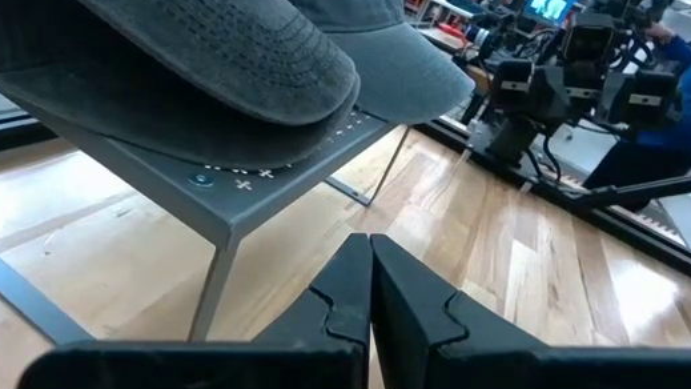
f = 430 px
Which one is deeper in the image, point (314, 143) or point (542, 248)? point (542, 248)
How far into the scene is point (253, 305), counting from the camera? 30.1 centimetres
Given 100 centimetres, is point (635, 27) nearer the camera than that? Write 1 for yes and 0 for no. 1
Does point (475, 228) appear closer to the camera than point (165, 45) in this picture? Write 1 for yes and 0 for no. 0
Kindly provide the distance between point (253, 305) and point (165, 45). 20.8 centimetres
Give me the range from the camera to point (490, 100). 56.4 centimetres
